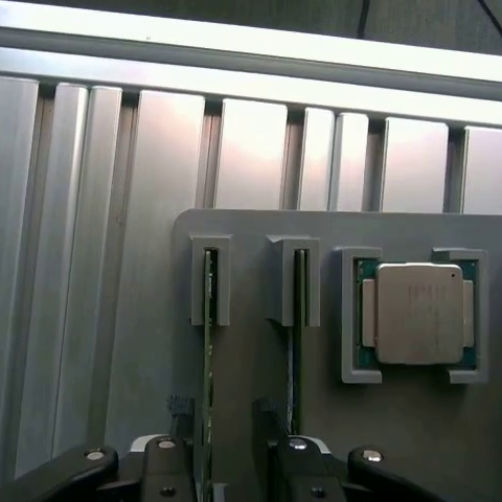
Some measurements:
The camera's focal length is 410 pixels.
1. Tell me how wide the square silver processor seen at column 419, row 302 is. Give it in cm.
The true width of the square silver processor seen at column 419, row 302 is 3.8 cm.
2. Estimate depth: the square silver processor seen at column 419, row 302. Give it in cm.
The camera is separated from the square silver processor seen at column 419, row 302 by 17.5 cm.
